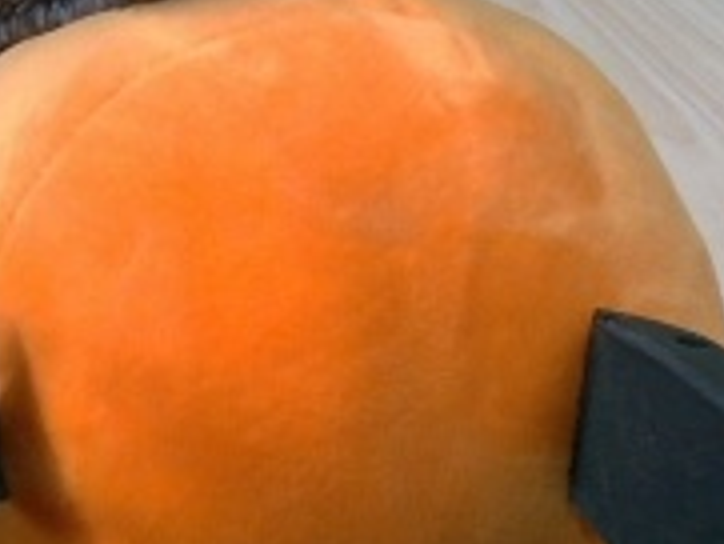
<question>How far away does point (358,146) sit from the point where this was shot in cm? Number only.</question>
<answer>8.8</answer>
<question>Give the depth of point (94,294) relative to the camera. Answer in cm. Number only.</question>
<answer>8.4</answer>
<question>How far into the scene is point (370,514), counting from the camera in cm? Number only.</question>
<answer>8.8</answer>
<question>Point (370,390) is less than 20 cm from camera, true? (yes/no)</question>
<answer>Yes</answer>
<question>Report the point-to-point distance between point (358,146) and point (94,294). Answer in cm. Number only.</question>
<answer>3.0</answer>
